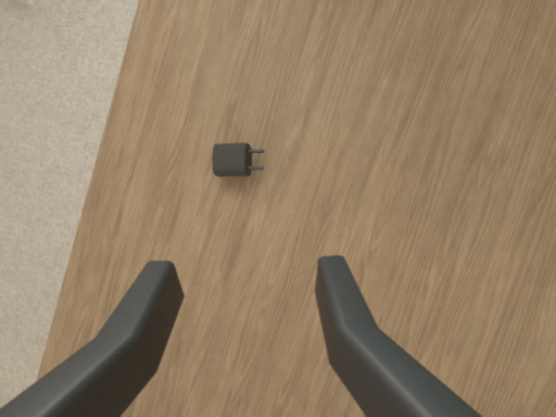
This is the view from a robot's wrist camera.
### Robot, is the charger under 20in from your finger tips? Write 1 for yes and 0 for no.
1

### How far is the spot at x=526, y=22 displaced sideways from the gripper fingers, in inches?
right by 9.9in

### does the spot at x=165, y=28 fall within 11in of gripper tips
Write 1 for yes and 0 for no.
0

